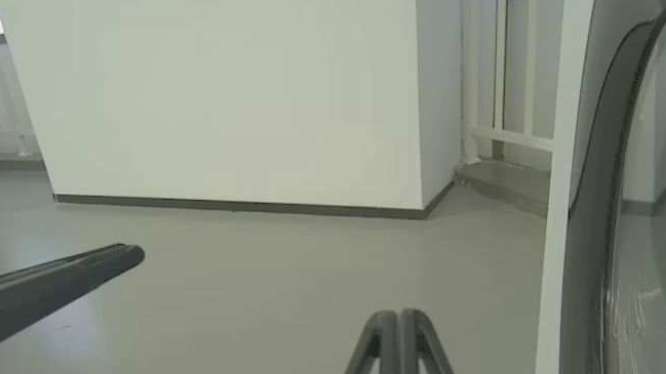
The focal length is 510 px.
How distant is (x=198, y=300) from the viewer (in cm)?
123.9

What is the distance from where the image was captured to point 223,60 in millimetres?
1851

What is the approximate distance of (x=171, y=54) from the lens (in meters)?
1.903

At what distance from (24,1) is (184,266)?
1223 millimetres

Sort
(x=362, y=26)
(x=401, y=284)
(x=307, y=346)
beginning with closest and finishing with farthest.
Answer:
(x=307, y=346) → (x=401, y=284) → (x=362, y=26)

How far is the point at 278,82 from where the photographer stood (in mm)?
1826

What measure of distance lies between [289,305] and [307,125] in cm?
82.4

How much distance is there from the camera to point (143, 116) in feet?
6.411

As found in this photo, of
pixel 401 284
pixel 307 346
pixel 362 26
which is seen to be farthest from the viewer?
pixel 362 26

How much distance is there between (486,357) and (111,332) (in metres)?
0.817

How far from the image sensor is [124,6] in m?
1.846

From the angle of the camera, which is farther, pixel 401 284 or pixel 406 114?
pixel 406 114

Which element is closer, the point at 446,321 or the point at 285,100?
the point at 446,321

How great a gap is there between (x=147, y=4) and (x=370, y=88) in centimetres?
85.8

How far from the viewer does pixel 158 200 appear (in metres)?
2.005

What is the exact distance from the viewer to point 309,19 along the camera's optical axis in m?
1.720

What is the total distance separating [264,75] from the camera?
72.24 inches

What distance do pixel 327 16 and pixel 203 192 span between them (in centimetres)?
78.8

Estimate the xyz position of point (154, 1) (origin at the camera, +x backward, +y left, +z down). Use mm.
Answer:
(-1892, 617, -644)

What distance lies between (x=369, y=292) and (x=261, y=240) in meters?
0.502

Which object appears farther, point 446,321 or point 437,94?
point 437,94

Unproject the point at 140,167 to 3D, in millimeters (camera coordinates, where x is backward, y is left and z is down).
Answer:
(-1998, 725, -66)

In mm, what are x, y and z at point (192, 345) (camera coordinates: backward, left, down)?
(-1048, 292, 335)
